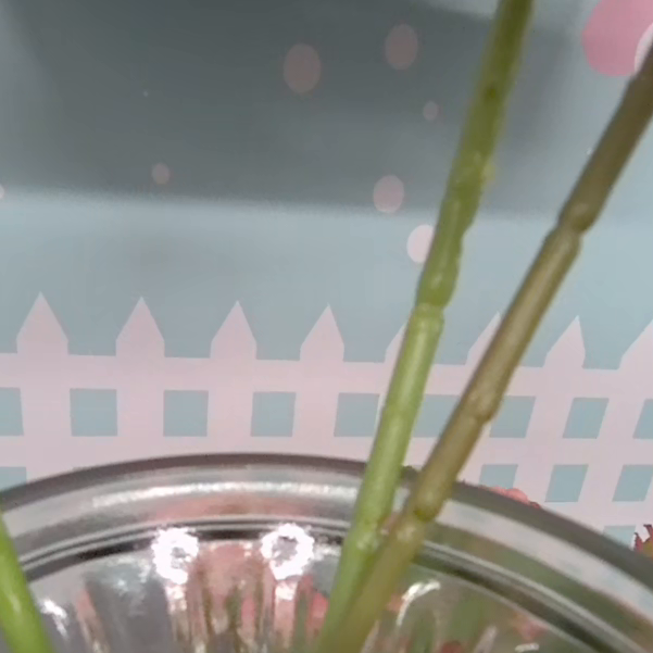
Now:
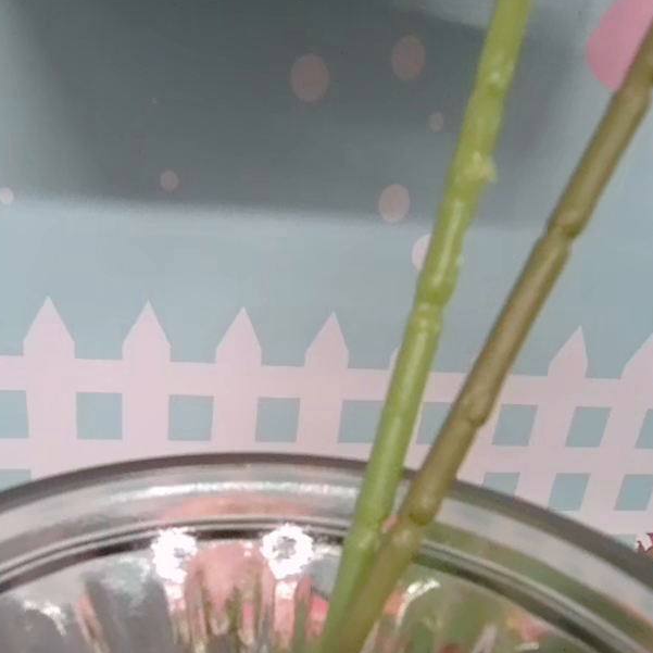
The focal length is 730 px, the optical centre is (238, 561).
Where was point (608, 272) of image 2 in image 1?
[605, 261]
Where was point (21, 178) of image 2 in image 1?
[11, 172]
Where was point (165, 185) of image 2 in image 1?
[157, 178]
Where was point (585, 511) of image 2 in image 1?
[583, 502]
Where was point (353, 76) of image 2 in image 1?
[346, 66]
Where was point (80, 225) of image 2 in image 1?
[72, 220]
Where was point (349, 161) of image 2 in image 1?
[342, 152]
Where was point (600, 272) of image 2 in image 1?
[596, 261]
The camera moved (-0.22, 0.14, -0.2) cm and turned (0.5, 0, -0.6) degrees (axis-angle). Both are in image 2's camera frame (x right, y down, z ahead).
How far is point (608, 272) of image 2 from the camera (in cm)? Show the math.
Same point in image 1: (605, 261)
Lens distortion: small, but non-square pixels can throw off triangulation
Depth ≈ 50.2 cm
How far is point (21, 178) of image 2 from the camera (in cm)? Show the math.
Same point in image 1: (11, 172)
Lens distortion: small, but non-square pixels can throw off triangulation
Depth ≈ 41.1 cm
